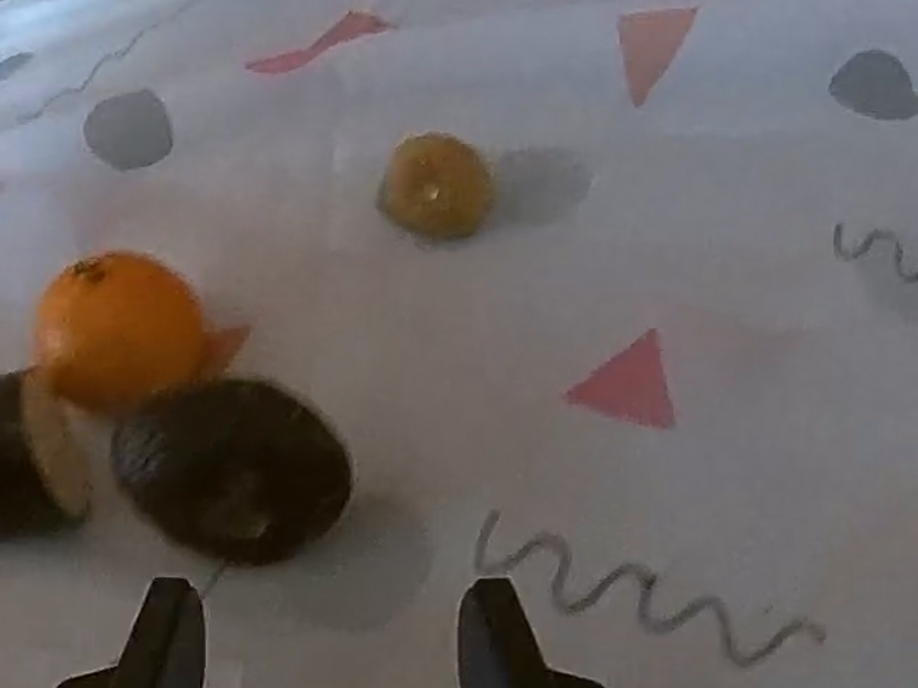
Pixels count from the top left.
Work out which of the dark round fruit at pixel 232,468 and the small yellow-brown round fruit at pixel 439,183 is closer to the camera.
Answer: The dark round fruit.
Ignore everything else; how wide is the small yellow-brown round fruit at pixel 439,183?
Answer: 28 millimetres.
